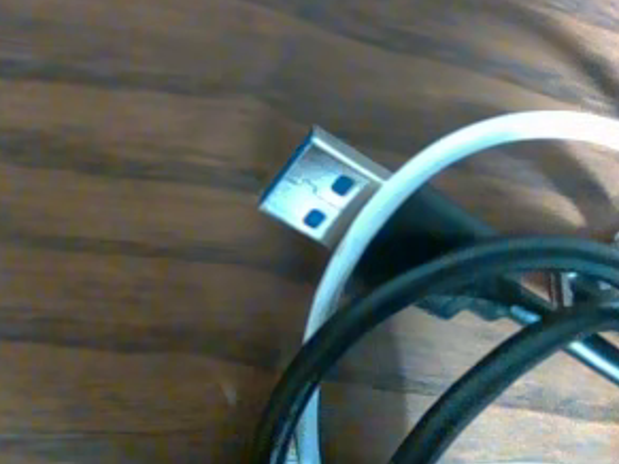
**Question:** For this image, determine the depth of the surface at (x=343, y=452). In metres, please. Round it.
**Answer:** Approximately 0.10 metres.

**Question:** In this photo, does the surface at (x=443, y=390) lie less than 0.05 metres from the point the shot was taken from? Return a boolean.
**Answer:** False

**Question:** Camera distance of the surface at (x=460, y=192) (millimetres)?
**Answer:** Approximately 97 millimetres.

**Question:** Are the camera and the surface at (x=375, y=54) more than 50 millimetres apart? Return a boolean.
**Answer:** True

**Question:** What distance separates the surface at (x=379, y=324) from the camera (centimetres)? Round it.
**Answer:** Approximately 10 centimetres.

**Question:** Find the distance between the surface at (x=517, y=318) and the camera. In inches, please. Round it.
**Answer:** Approximately 4 inches.

